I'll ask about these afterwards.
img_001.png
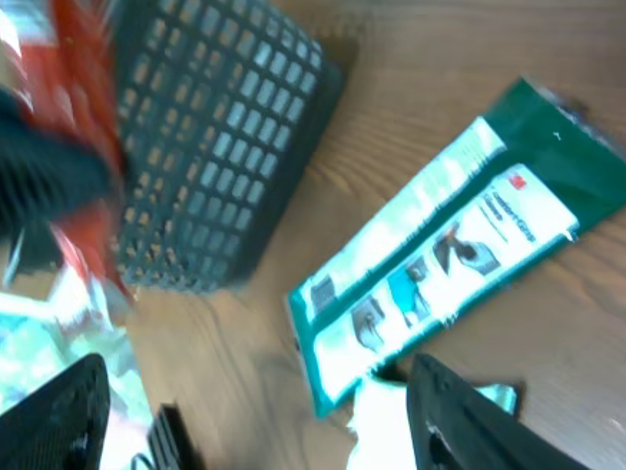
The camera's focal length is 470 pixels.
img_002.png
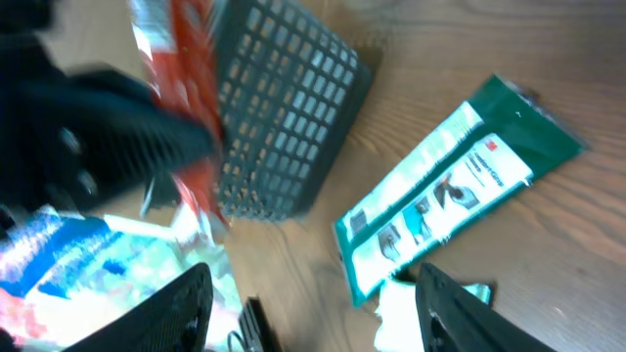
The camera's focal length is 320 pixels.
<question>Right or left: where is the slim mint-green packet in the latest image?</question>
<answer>Right</answer>
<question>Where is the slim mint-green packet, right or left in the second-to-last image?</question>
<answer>Right</answer>
